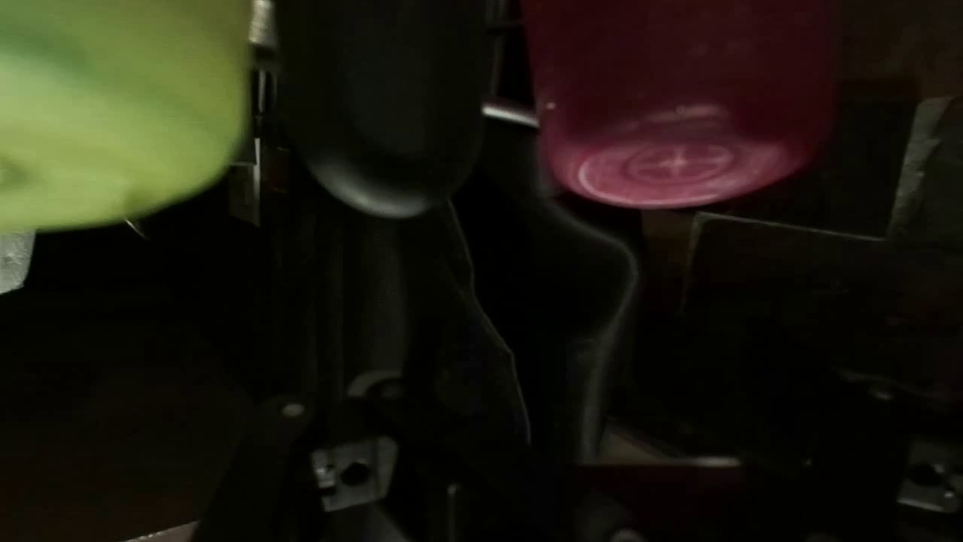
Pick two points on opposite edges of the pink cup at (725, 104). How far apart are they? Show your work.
True span ≈ 5.7 cm
Edges: (536, 104), (835, 104)
Span in pixels = 835 - 536 = 299 px
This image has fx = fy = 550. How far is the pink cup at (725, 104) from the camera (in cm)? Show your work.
Depth = focal length × true span / span in pixels = 550 × 5.7 / 299 = 10.5 cm
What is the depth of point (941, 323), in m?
0.184
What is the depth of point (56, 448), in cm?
62.0
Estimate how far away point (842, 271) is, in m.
0.205
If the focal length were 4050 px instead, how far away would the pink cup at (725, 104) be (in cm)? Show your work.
Depth = focal length × true span / span in pixels = 4050 × 5.7 / 299 = 77.2 cm
